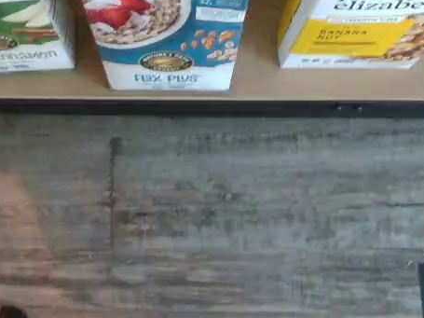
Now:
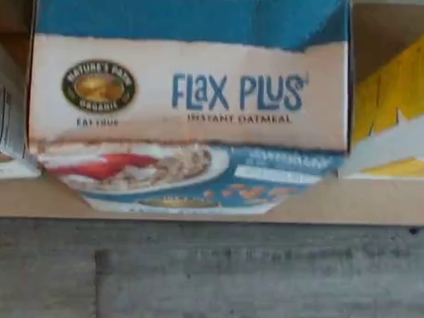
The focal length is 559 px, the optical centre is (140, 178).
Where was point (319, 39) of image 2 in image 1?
out of view
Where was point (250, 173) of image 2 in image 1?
[204, 15]
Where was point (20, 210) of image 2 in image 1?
[59, 93]
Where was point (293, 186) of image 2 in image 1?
[231, 27]
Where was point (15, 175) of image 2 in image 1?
[58, 65]
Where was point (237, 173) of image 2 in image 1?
[197, 16]
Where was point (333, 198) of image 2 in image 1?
[276, 82]
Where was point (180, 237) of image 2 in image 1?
[173, 127]
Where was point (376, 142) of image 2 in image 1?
[293, 22]
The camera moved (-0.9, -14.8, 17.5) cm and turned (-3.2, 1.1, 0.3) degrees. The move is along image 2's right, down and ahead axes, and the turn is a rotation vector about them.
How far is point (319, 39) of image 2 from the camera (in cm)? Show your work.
Same point in image 1: out of view, so can't triangulate
Estimated depth ~ 21.9 cm
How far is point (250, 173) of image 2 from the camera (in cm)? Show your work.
Same point in image 1: (204, 15)
Lens distortion: small
With the camera's turn undone = (204, 15) rotated by (3.2, -1.1, -0.3) degrees = (193, -19)
Parallax in y = -19 - 173 = -192 px
Pixels from centre = -19 - 178 = -197 px
Depth = (focal length * move down - pixels from centre * move ahead) / parallax = (559 * (-14.8) - (-197) * 17.5) / (-192) = (-8273.2 - (-3447.5)) / (-192) = -4825.7 / (-192) = 25.1 cm
